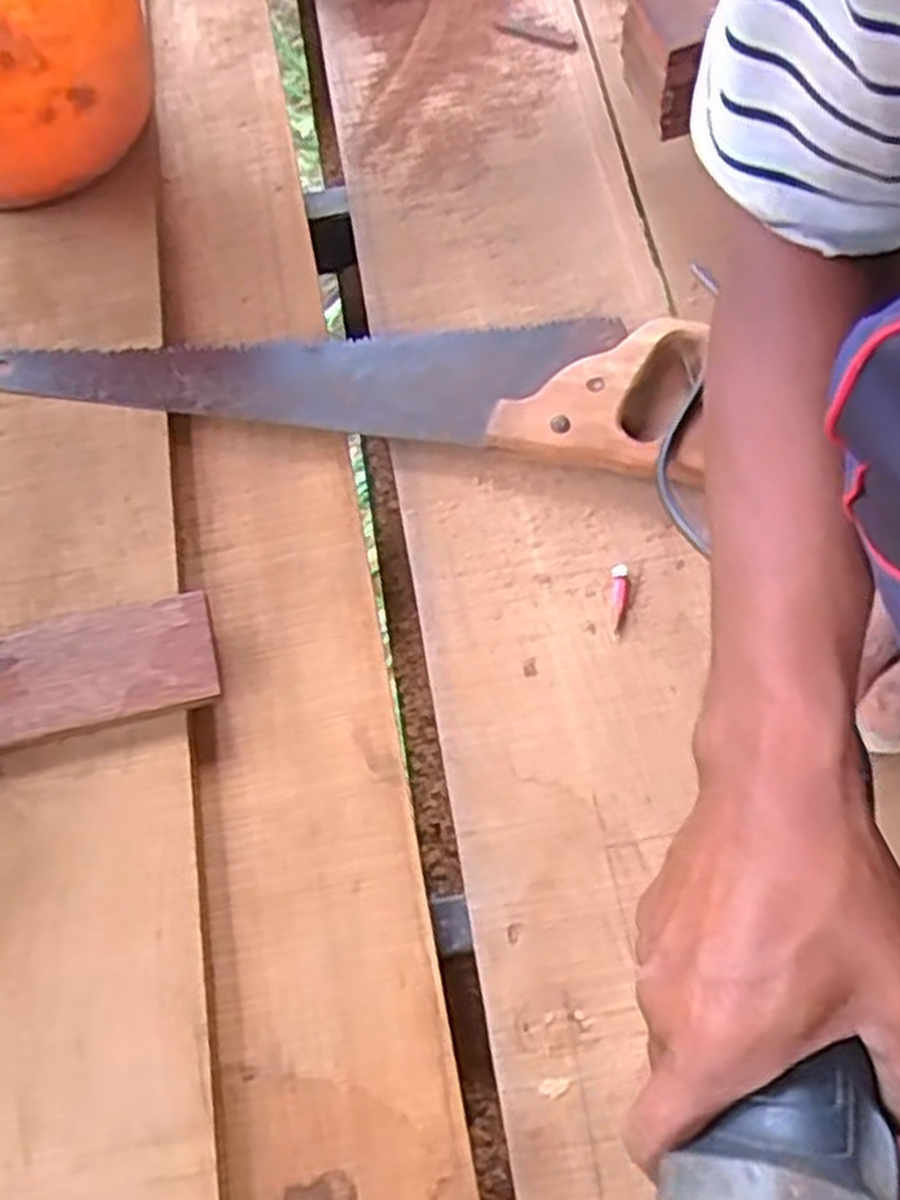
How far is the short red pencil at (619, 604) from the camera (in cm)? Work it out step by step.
Edge pixels: (620, 564), (620, 635)
Real size across the view: about 4.1 cm
Apparent size = 635 - 564 = 71 px
Focal length: about 960 px
Distance from the camera = focal length * real size / apparent size = 960 * 4.1 / 71 = 55.4 cm
